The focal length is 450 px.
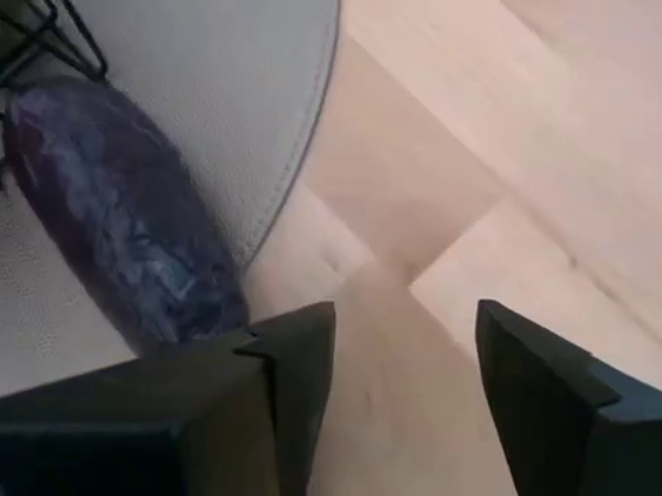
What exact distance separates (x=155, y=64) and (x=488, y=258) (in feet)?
0.447

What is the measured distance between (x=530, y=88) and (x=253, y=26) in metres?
0.101

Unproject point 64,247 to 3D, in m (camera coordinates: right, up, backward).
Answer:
(-0.077, 0.000, -0.135)

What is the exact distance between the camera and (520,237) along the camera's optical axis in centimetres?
14.1

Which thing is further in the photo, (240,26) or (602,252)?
(240,26)

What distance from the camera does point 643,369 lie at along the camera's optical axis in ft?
0.430

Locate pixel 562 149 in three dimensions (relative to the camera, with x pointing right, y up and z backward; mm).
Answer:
(78, 33, -144)

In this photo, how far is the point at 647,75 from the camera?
14.4 centimetres

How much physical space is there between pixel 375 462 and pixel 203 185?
107 mm

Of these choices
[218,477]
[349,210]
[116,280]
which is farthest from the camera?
[349,210]

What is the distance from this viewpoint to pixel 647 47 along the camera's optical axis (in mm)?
145

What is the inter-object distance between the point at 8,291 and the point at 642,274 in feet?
0.711

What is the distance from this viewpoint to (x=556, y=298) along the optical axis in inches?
5.41

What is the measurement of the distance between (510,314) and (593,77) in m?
0.105

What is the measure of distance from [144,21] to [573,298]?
18.0 cm

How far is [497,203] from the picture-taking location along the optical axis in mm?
144

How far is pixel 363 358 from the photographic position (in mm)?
142

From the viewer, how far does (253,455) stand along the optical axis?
5.6 cm

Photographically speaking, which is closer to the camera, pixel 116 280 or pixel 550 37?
pixel 116 280

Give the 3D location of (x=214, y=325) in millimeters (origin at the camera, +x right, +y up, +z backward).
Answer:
(-32, -22, -128)

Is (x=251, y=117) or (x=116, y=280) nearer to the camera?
(x=116, y=280)

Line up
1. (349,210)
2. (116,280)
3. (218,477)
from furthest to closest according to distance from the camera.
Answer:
1. (349,210)
2. (116,280)
3. (218,477)

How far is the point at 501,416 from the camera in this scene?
0.086m
